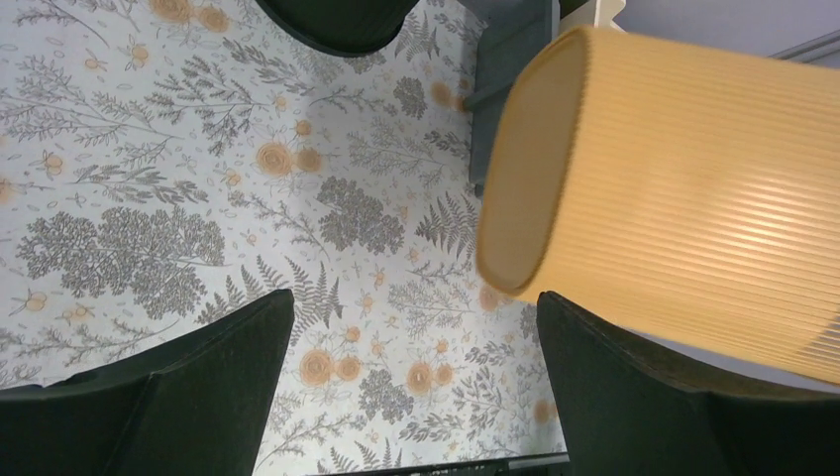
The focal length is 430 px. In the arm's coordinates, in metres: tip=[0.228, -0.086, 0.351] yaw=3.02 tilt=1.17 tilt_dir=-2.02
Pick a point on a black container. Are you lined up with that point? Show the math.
Black container: at (345, 27)
Going straight down, the gripper lands at: (211, 312)
Offset right in the picture ≈ 0.104 m
Offset up in the picture ≈ 0.331 m
Picture right, in the arm's axes = (cos(yaw), sin(yaw)) = (cos(3.02), sin(3.02)) = (-0.993, 0.121)
Picture up, in the arm's axes = (-sin(yaw), cos(yaw)) = (-0.121, -0.993)
Move = offset right × picture right + offset up × picture up = 0.104 × (-0.993, 0.121) + 0.331 × (-0.121, -0.993) = (-0.143, -0.316) m
Goal = tip + move = (0.228, -0.086) + (-0.143, -0.316) = (0.085, -0.402) m
Length of the move = √((-0.143)² + (-0.316)²) = 0.347 m
Lined up (within 0.02 m)? 0.347 ≥ 0.02, so no
